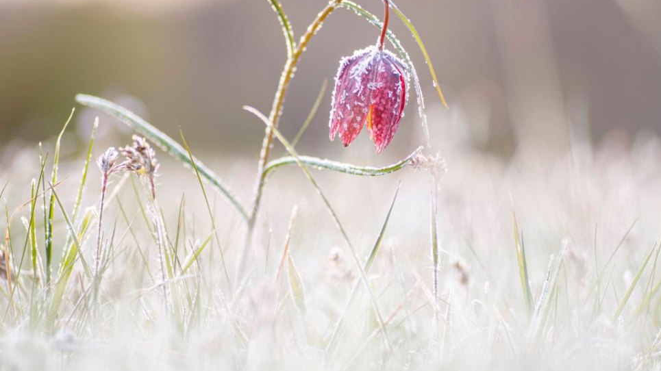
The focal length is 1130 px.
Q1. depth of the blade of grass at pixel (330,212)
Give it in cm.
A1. 40.8 cm.

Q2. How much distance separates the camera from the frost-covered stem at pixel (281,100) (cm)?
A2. 42.6 cm.

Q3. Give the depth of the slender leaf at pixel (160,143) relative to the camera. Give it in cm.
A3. 41.0 cm.

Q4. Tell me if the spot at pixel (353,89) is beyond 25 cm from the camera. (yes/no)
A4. Yes.

